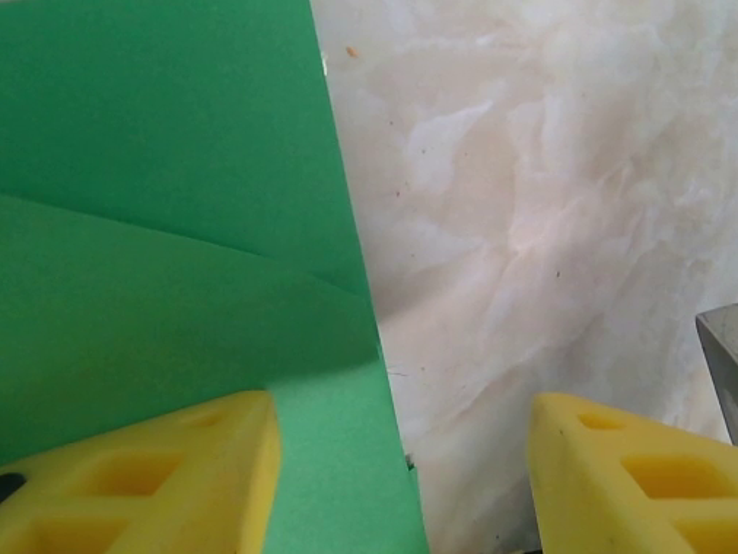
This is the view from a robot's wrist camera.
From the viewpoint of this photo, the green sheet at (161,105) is 0.07 metres away.
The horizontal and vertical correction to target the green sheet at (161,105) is 0.03 metres left and 0.05 metres up.
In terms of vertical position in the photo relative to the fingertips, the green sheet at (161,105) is further up.
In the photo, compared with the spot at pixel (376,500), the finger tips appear higher.
